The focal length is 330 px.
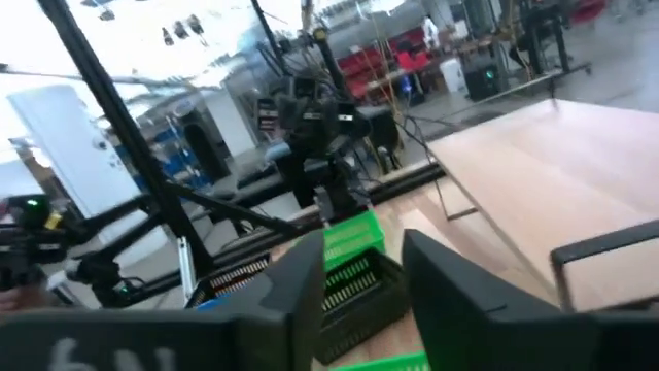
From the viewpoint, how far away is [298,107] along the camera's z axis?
23.69 inches

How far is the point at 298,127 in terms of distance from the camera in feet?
2.051

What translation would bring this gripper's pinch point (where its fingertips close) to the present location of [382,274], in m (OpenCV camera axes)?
(0.066, 0.112, 0.388)

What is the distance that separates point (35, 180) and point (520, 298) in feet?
13.531

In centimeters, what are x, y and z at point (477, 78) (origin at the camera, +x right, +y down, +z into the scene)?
(160.5, -118.8, 365.0)

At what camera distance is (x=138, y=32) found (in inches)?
129.95

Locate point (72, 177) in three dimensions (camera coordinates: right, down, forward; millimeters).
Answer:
(-2130, -77, 2724)

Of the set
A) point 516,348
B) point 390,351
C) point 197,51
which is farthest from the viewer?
point 197,51

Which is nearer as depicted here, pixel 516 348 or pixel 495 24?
pixel 516 348

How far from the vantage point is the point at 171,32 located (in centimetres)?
334.1

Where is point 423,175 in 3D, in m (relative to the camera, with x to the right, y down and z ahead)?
(0.225, -0.028, 0.811)

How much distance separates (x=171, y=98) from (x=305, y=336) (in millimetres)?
3932

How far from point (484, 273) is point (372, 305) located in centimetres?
34.1

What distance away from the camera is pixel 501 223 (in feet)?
0.873

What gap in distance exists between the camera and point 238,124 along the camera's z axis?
11.957 ft

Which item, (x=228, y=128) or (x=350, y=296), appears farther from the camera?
(x=228, y=128)

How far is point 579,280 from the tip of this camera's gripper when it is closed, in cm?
14.5

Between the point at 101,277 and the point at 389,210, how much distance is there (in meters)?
0.690

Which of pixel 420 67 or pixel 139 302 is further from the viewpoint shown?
pixel 420 67

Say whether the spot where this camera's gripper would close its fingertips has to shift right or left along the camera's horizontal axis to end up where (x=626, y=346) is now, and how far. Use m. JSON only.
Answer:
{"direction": "right", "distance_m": 0.021}

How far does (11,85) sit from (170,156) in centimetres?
127.6

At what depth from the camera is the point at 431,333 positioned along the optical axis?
0.273ft

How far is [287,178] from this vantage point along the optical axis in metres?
1.208

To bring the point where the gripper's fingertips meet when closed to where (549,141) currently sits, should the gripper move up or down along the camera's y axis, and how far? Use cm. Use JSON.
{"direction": "up", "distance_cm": 7.0}

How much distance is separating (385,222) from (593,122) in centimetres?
38.9

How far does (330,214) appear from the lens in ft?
2.552

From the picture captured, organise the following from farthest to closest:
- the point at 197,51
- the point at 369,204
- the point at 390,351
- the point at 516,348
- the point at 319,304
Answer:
the point at 197,51
the point at 369,204
the point at 390,351
the point at 319,304
the point at 516,348
